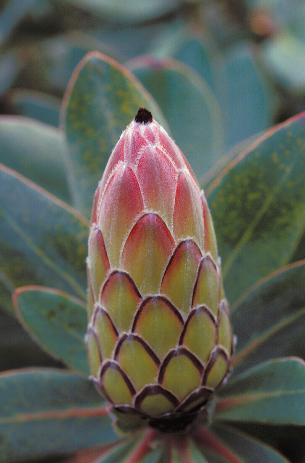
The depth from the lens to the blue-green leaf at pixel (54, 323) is 25.4 cm.
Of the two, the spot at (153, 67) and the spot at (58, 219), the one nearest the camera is the spot at (58, 219).
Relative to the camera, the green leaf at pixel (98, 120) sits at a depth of 27.4 cm.
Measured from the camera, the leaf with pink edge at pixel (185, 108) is 31.4 cm away.
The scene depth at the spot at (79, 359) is 25.9 cm.
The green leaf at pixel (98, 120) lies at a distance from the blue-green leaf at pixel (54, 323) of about 7.6 cm.
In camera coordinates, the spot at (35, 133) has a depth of 29.5 cm.
